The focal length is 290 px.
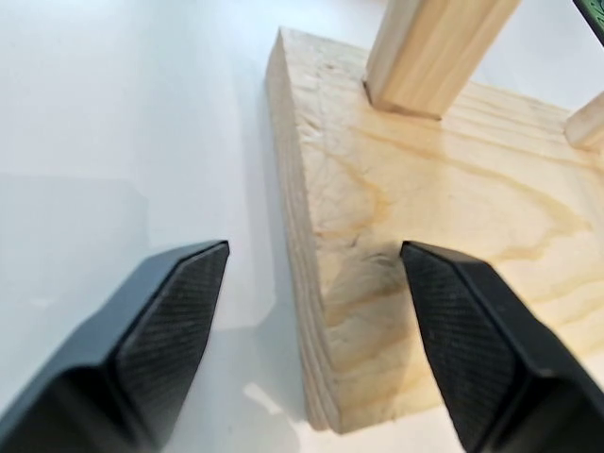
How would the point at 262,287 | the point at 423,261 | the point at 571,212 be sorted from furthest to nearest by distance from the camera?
the point at 571,212
the point at 262,287
the point at 423,261

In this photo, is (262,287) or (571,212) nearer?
(262,287)

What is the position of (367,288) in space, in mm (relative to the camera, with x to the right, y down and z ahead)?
(20, 16, 94)

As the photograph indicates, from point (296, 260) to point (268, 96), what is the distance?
0.284 feet

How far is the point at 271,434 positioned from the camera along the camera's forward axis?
0.299 feet

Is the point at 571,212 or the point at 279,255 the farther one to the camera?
the point at 571,212

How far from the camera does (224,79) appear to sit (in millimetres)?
140

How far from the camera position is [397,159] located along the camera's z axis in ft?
0.396

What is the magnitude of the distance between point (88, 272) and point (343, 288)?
8.2 cm

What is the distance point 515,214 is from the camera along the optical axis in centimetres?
13.1

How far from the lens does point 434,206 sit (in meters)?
0.117

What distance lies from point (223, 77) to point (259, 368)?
132 millimetres

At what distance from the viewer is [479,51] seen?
0.391 feet

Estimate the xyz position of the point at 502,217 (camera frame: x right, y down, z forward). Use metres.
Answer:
(0.086, -0.010, 0.127)

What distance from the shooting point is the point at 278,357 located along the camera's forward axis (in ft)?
0.331

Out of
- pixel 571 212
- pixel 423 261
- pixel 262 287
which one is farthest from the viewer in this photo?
pixel 571 212

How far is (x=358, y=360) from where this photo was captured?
89 mm

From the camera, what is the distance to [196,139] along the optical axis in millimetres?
123

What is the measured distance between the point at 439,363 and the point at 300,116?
0.095m

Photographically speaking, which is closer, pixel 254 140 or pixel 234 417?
pixel 234 417

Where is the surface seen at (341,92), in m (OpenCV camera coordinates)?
(0.015, -0.064, 0.125)

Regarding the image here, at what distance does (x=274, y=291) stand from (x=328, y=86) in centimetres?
9.0
